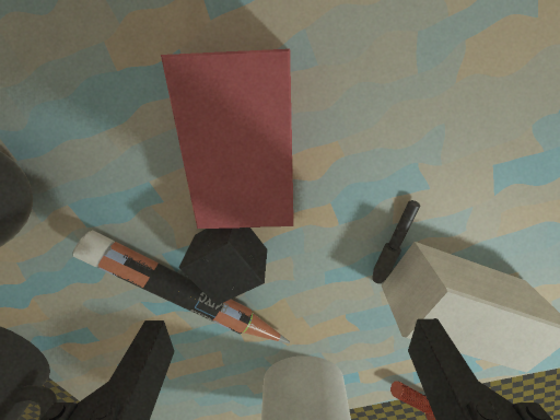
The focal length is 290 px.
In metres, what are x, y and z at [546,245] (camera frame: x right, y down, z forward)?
(0.157, 0.021, 0.170)

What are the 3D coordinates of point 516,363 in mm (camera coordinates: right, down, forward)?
(131, 85, 160)

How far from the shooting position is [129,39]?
4.83 inches

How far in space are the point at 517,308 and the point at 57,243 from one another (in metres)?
0.257

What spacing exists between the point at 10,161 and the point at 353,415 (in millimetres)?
313

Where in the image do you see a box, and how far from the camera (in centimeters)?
(234, 135), 11.5 centimeters

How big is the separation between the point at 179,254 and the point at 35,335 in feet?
0.471

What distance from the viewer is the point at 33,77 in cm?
13.0

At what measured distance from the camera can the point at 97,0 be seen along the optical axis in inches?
4.57

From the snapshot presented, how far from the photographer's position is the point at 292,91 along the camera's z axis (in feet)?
0.431

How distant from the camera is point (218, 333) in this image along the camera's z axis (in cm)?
21.1

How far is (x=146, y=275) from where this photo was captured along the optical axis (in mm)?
166

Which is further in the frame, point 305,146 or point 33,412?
point 33,412

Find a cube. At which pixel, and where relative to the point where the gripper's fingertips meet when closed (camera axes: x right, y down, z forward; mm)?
(225, 263), offset (-31, -29, 15)

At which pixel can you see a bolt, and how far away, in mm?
(411,398), 220 mm

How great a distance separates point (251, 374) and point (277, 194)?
0.179 metres

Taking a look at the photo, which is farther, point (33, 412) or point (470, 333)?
point (33, 412)

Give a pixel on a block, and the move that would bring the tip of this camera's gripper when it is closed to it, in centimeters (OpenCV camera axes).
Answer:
(474, 307), offset (9.0, -0.8, 1.4)

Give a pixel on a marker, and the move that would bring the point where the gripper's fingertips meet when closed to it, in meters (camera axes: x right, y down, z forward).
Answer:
(168, 284), offset (-0.070, -0.011, 0.044)

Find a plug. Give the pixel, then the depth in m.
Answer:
(394,244), 0.162 m

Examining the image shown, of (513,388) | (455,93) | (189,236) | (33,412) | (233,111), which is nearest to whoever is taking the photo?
(233,111)

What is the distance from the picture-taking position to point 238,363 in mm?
228

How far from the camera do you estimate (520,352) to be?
15.5 centimetres
